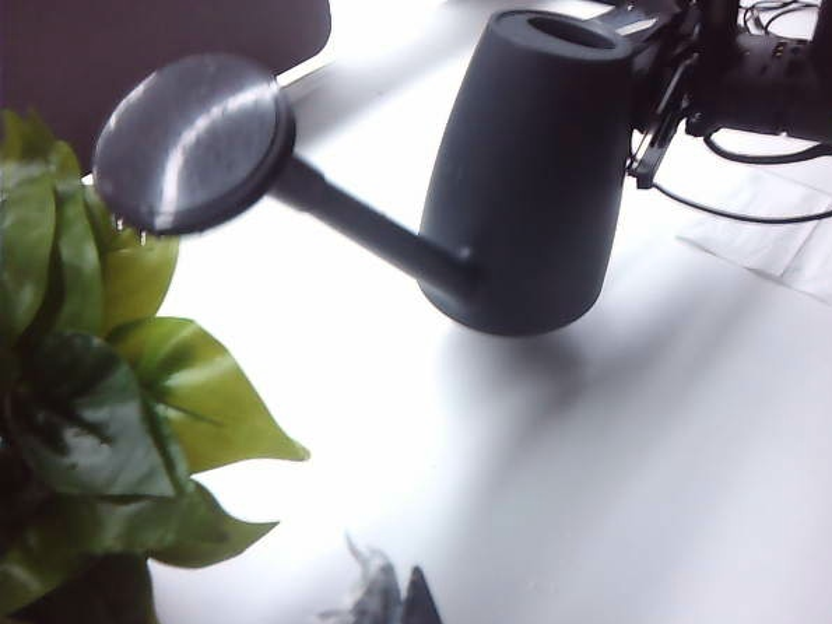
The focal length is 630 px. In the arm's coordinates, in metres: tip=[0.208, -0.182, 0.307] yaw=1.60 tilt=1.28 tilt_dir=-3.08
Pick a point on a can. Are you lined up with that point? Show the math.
Can: at (537, 168)
Where the gripper would land if lowered vertically: below the image
Gap right in the image ≈ 0.041 m
Gap up in the image ≈ 0.272 m
Image right, in the arm's axes = (cos(yaw), sin(yaw)) = (cos(1.60), sin(1.60)) = (-0.029, 1.000)
Image up, in the arm's axes = (-sin(yaw), cos(yaw)) = (-1.000, -0.029)
Move = gap right · image right + gap up · image up = 0.041 · (-0.029, 1.000) + 0.272 · (-1.000, -0.029) = (-0.273, 0.033) m
New position = tip + move = (0.208, -0.182) + (-0.273, 0.033) = (-0.065, -0.149) m
Distance to move = √((-0.273)² + 0.033²) = 0.275 m
Lined up (within 0.02 m)? 0.275 ≥ 0.02, so no
